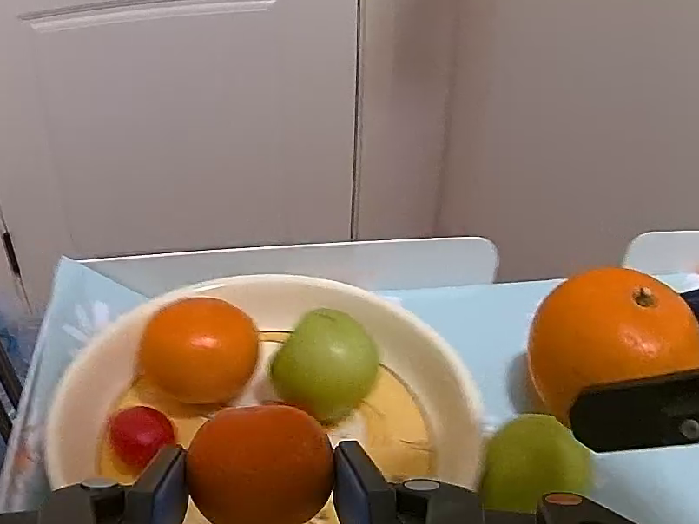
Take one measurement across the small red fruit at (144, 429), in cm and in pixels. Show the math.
Actual size ≈ 2.9 cm
Opposite edges: (113, 454), (162, 415)
Size in the image = sqrt((162 - 113)^2 + (454 - 415)^2) = 63 px
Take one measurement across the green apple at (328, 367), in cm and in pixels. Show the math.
Actual size ≈ 4.7 cm
Opposite edges: (286, 337), (368, 396)
Size in the image = sqrt((368 - 286)^2 + (396 - 337)^2) = 101 px
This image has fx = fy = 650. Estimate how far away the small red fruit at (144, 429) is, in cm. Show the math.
Depth = focal length * actual size / size in the image = 650 * 2.9 / 63 = 29.9 cm
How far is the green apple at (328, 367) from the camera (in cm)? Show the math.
Depth = focal length * actual size / size in the image = 650 * 4.7 / 101 = 30.2 cm
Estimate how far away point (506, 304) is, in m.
0.391
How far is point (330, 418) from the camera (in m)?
0.307
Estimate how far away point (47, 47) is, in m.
1.093
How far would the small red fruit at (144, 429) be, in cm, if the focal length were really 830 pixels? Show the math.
Depth = focal length * actual size / size in the image = 830 * 2.9 / 63 = 38.2 cm
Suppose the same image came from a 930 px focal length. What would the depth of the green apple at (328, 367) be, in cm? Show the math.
Depth = focal length * actual size / size in the image = 930 * 4.7 / 101 = 43.3 cm
